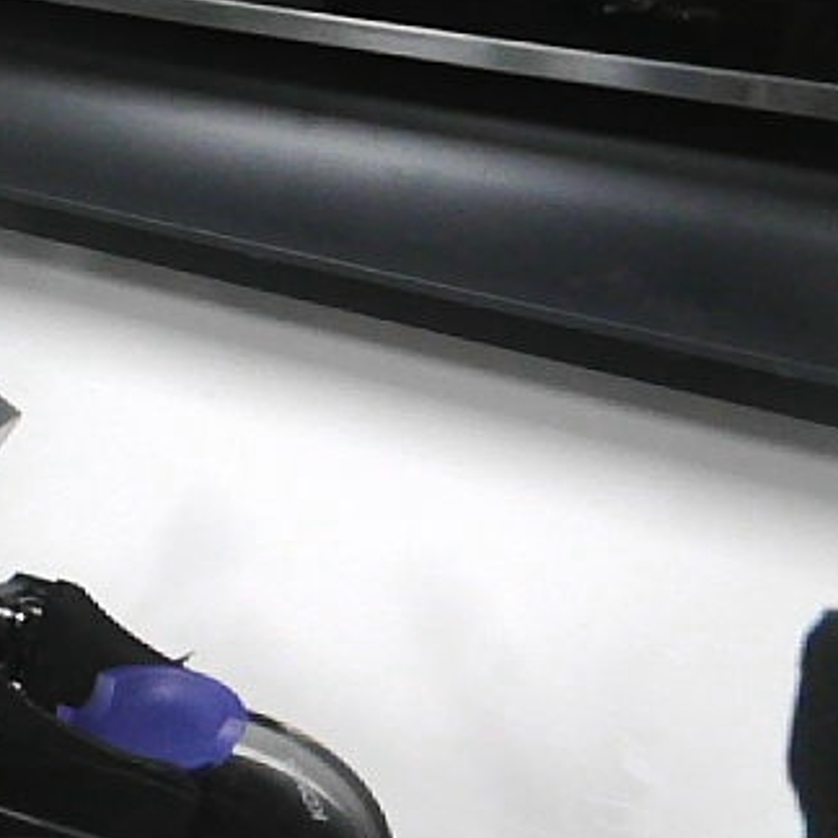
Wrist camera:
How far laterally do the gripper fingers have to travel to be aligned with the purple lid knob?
left: 7.0 cm

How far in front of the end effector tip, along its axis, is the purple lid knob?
27.0 cm

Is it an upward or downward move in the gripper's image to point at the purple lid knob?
down

